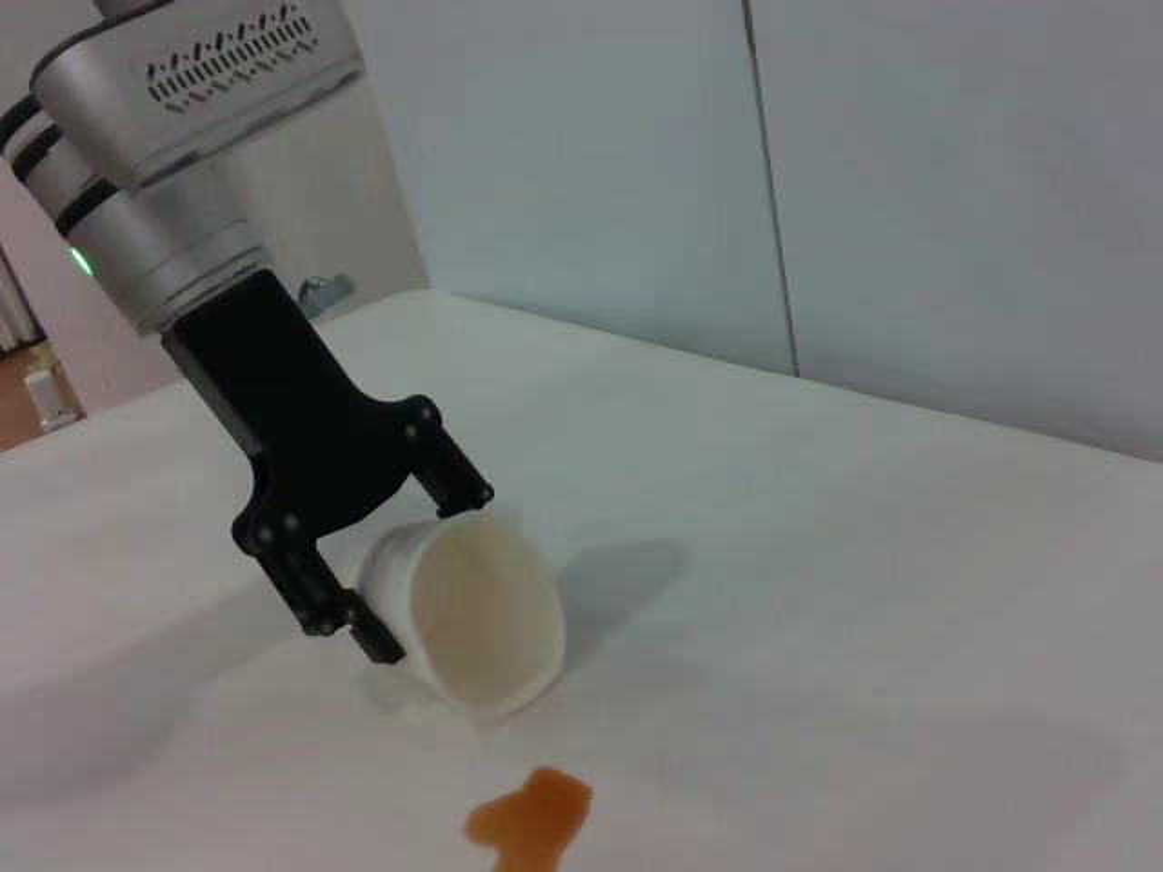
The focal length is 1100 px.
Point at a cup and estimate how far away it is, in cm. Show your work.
Location: (469, 620)
Endpoints: (423, 522), (521, 707)
Apparent span = √((521 - 423)² + (707 - 522)²) = 209 px
Actual span ≈ 8.2 cm
Distance from the camera = focal length · actual span / apparent span = 1100 · 8.2 / 209 = 43.2 cm
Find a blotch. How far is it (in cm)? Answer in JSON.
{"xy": [529, 811], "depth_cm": 37.6}
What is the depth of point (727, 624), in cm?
44.8
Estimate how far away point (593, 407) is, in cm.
66.6
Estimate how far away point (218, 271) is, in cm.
35.6
